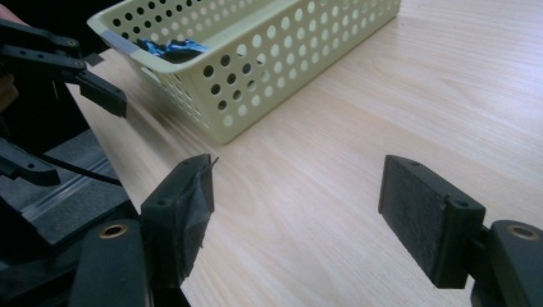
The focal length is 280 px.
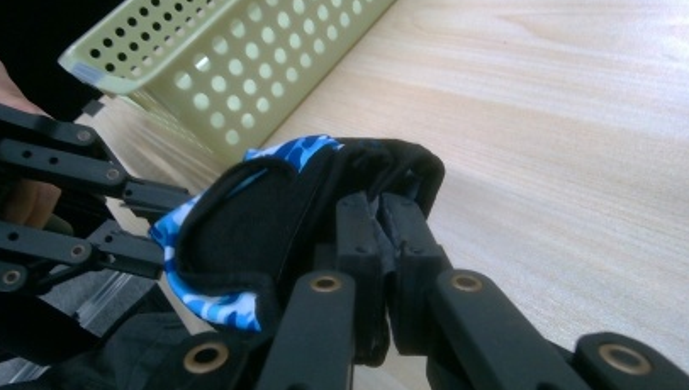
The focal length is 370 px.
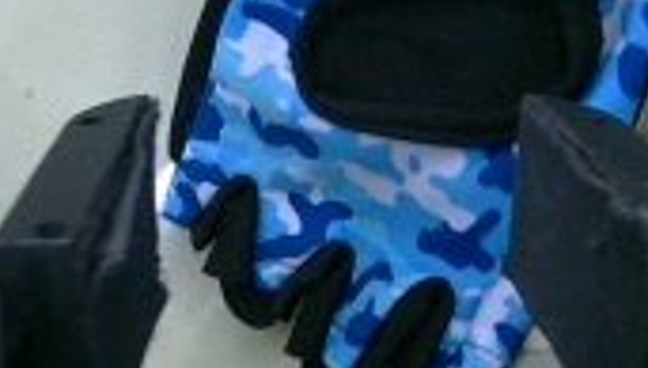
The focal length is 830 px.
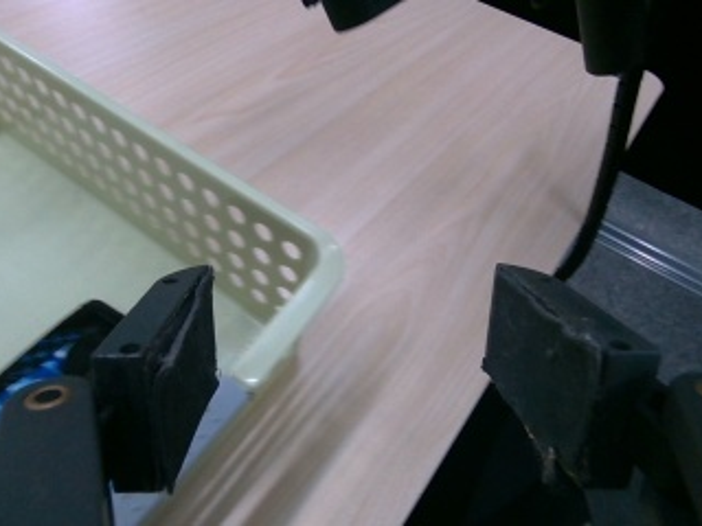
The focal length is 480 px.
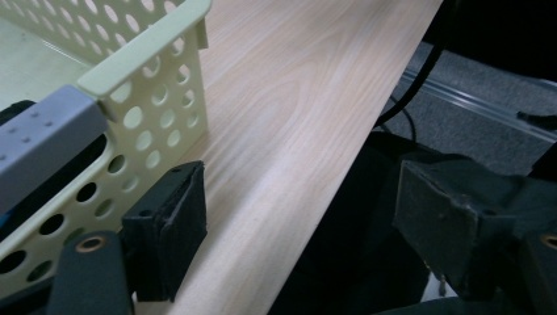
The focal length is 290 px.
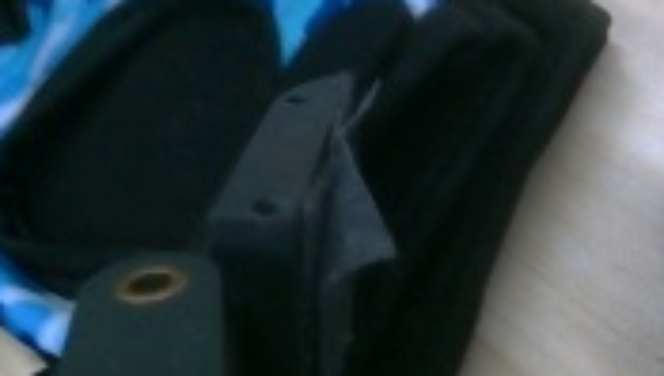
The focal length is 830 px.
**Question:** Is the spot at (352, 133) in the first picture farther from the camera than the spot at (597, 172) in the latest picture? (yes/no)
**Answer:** Yes

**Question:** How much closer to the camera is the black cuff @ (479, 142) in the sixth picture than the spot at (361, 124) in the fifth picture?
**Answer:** 2.6 inches

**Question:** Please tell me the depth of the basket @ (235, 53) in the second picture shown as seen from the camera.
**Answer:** 8.6 inches

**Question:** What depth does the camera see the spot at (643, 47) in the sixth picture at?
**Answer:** 5.0 inches

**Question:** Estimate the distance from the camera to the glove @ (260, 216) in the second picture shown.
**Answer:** 4.2 inches

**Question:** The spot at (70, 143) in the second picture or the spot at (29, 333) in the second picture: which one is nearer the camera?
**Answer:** The spot at (70, 143) in the second picture

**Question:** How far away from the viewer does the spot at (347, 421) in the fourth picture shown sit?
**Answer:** 8.9 inches

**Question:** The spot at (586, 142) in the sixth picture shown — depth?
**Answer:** 5.0 inches

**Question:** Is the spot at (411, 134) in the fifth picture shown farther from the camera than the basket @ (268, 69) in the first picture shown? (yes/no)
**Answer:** Yes

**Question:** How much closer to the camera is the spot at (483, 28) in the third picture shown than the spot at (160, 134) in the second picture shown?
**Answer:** 7.3 inches

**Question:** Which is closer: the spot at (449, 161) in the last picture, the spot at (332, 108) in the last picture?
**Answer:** The spot at (332, 108) in the last picture

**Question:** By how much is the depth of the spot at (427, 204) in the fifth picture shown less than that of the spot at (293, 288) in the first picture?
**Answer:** 2.9 inches

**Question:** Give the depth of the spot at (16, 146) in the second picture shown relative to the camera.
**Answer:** 5.9 inches

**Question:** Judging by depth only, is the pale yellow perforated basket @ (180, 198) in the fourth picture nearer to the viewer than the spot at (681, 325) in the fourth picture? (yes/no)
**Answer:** Yes

